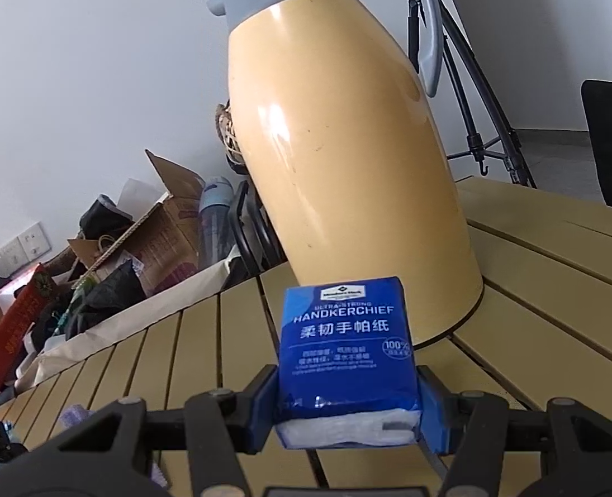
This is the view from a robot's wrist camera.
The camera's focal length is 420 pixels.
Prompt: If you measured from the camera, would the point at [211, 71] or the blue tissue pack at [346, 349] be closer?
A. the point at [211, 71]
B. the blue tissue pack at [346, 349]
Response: B. the blue tissue pack at [346, 349]

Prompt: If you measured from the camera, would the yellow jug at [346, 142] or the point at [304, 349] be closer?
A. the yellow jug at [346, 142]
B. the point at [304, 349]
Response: B. the point at [304, 349]

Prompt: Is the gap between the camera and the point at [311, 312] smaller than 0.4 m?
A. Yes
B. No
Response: A. Yes

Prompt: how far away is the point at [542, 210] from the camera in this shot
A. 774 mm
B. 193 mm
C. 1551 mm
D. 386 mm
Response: D. 386 mm

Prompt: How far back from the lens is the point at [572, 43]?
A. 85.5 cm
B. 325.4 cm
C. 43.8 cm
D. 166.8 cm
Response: D. 166.8 cm

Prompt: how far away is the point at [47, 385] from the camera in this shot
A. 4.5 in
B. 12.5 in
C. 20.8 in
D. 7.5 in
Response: C. 20.8 in

